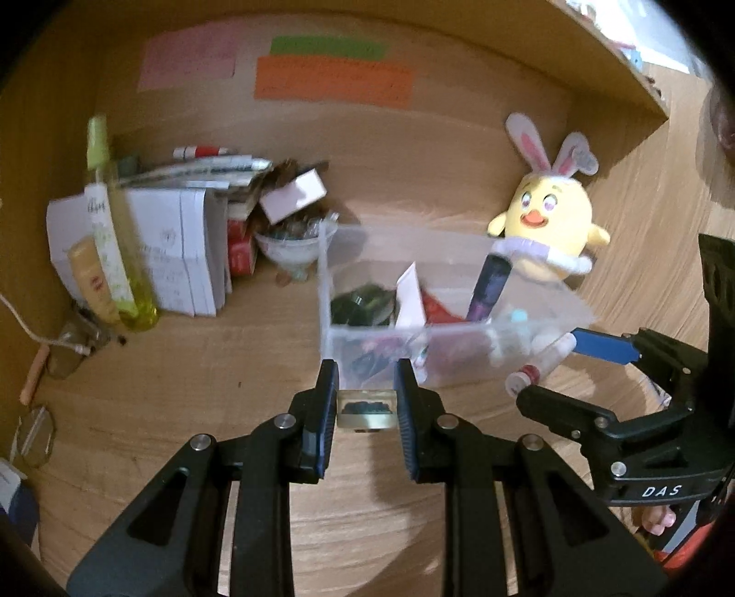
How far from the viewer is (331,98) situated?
299 mm

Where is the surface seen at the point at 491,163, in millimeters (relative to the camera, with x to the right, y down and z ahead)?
(205, -221, 398)

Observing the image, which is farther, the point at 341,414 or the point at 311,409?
the point at 341,414

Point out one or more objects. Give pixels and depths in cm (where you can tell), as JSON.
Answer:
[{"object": "dark inset", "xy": [366, 408], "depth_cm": 11.2}, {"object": "tall yellow-green spray bottle", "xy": [115, 229]}, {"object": "tabletop", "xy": [183, 403], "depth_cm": 18.0}]

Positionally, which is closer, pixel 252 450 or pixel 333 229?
pixel 252 450

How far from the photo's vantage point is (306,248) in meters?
0.307

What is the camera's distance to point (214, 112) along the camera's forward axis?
268 mm

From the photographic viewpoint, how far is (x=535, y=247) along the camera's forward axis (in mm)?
337

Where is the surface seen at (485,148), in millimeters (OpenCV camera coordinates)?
(189, -238, 380)

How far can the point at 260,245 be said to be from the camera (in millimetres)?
319

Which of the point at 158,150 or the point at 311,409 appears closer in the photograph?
the point at 311,409

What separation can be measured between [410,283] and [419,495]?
209 mm

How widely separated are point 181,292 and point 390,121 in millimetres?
336

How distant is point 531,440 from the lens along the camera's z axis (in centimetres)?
6.3

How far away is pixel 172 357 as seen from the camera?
213mm

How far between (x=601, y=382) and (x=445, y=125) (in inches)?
15.98

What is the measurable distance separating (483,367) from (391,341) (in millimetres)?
102

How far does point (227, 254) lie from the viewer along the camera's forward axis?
0.279 meters
